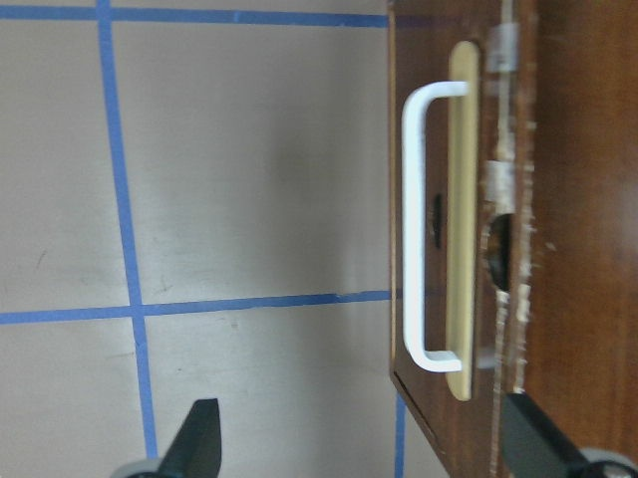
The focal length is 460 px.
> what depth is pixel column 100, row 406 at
41 centimetres
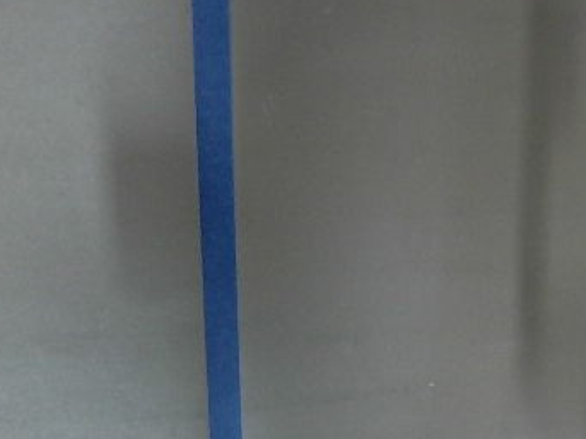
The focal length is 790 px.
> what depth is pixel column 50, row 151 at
23 centimetres
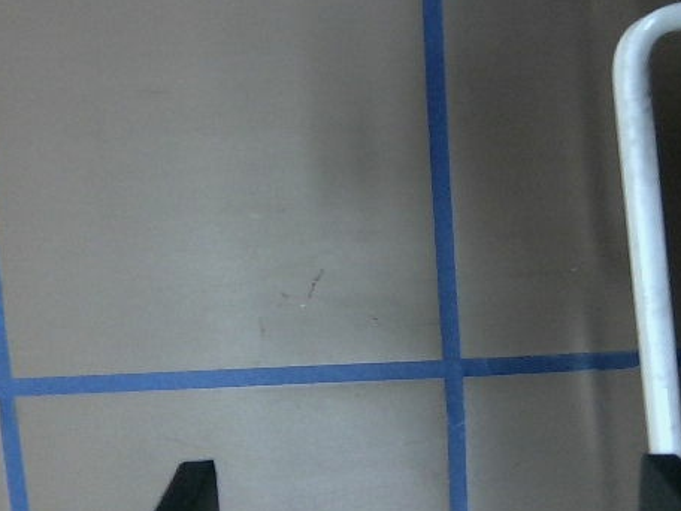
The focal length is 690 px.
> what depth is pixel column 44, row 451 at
37 centimetres
